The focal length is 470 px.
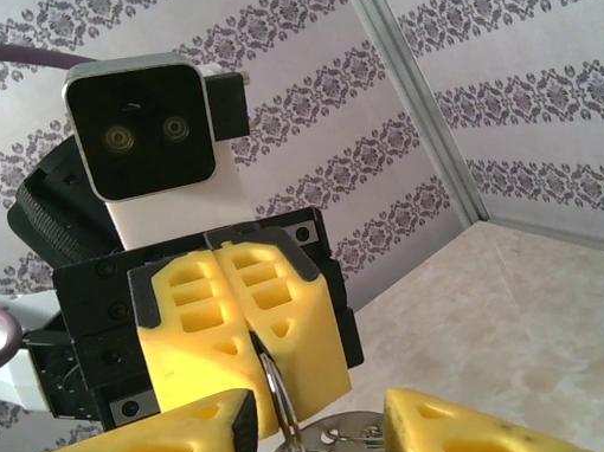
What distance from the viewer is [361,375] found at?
64.0cm

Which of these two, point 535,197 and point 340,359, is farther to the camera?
point 535,197

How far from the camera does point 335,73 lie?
77.5cm

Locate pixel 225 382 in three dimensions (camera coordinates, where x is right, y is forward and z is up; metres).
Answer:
(-0.017, 0.101, -0.034)

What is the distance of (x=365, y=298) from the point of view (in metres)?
0.853

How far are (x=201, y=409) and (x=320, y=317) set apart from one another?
0.044m

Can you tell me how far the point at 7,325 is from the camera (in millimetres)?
270

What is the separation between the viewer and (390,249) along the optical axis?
2.809ft

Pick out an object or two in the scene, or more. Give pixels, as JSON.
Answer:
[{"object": "keyring", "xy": [277, 401]}]

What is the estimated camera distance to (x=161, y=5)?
0.688 meters

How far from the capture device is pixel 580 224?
0.651 m

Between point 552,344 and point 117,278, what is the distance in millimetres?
497

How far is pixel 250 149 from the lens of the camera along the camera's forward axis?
758mm

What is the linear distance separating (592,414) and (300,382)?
0.428 metres

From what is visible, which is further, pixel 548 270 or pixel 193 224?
pixel 548 270

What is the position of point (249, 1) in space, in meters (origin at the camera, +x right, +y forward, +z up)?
(-0.080, 0.720, 0.344)

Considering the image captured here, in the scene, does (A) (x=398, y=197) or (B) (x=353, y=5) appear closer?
(B) (x=353, y=5)

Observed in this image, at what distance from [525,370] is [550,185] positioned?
0.299m
